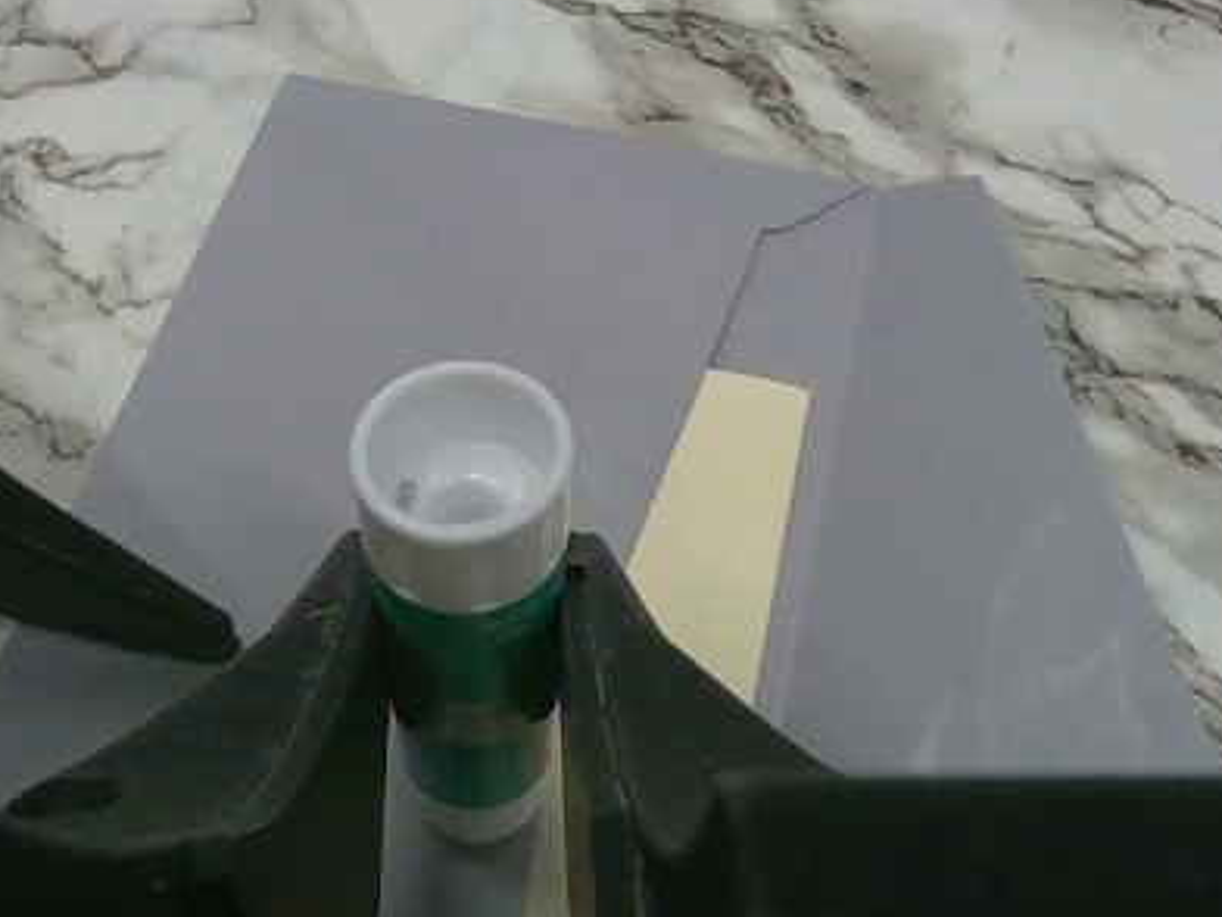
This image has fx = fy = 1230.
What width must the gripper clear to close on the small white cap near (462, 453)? Around 0.7 inches.
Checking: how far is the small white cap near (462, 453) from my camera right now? Around 4.3 inches.
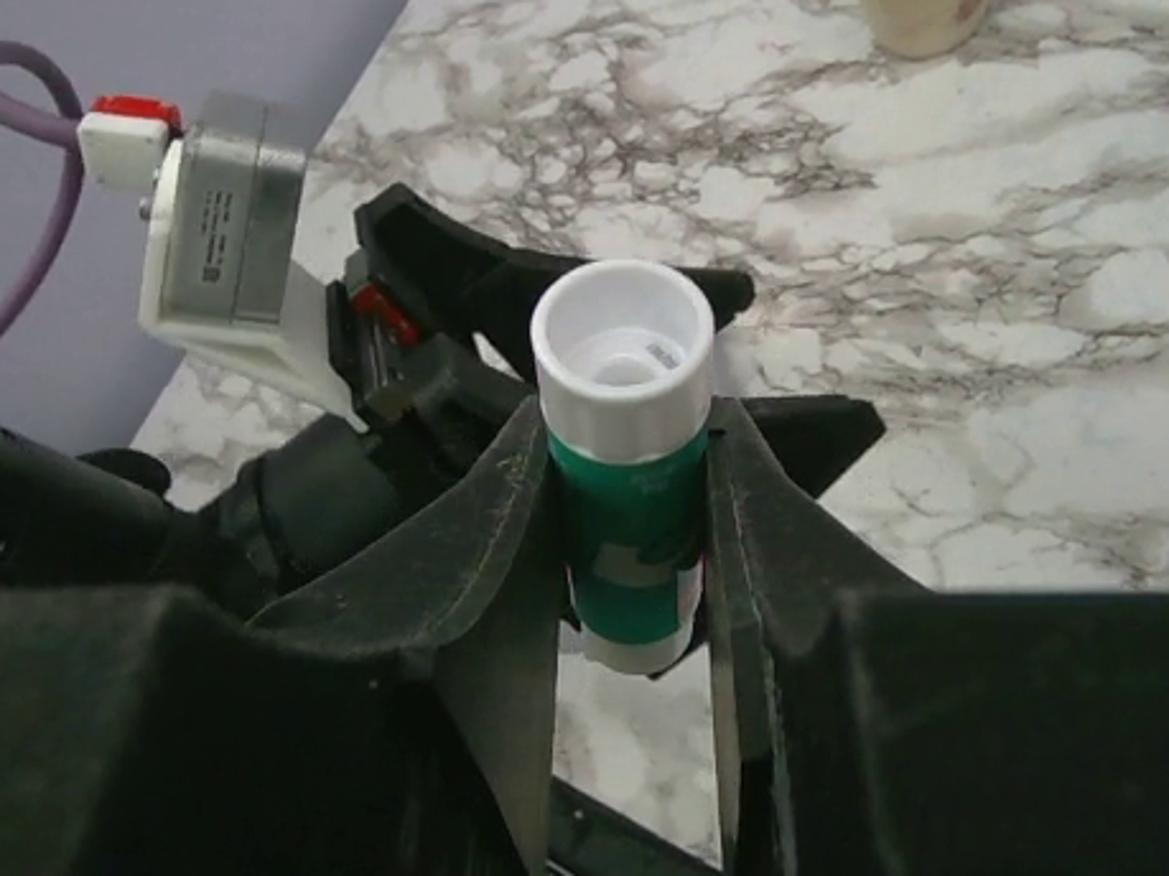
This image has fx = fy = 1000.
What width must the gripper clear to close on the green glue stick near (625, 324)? Around 0.7 inches.
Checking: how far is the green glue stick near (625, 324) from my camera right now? Around 4.4 inches.
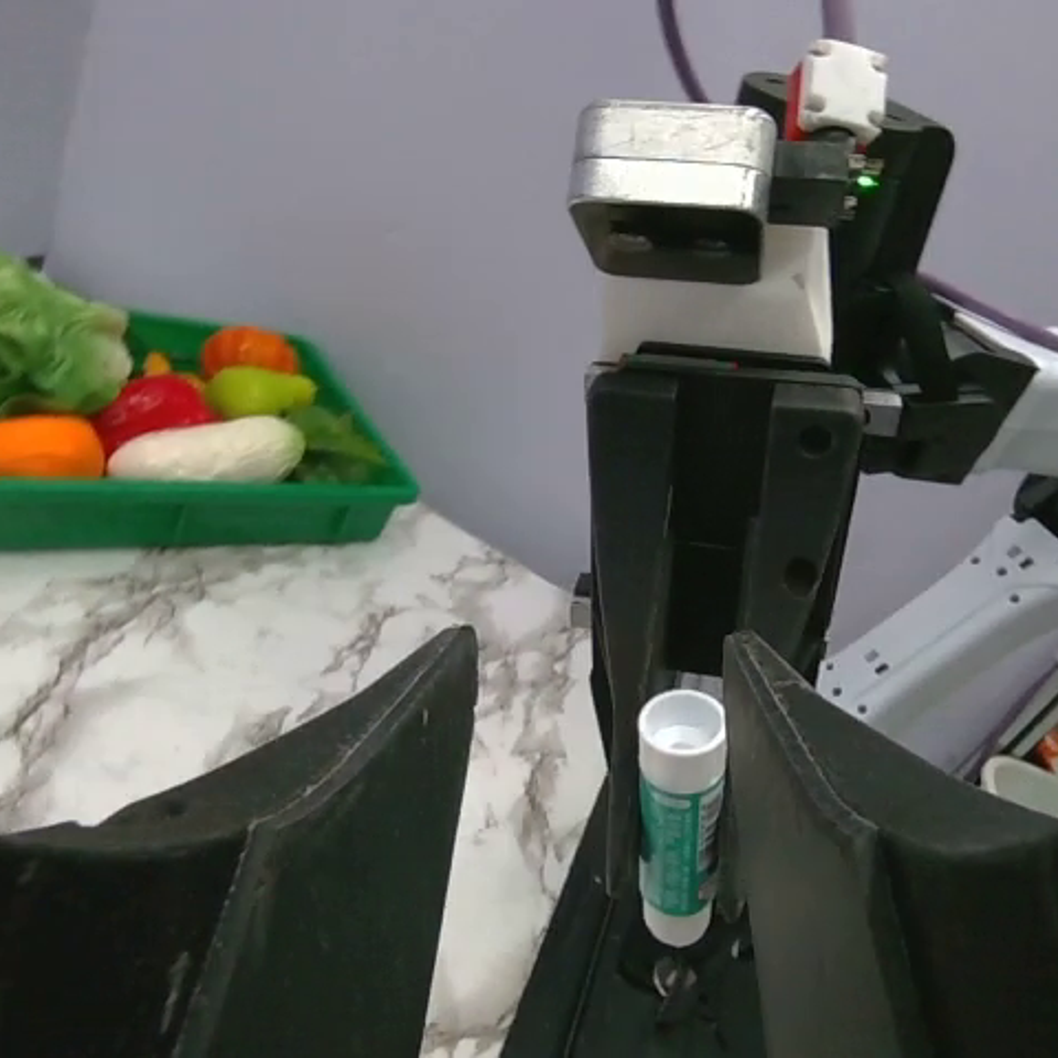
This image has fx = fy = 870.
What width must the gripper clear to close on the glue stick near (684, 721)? Around 0.6 inches.
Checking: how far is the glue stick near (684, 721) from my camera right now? Around 7.4 inches.
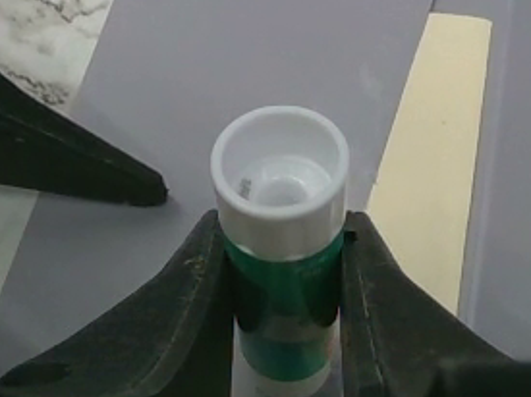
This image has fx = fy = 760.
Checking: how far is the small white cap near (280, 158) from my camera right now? Around 4.3 inches.
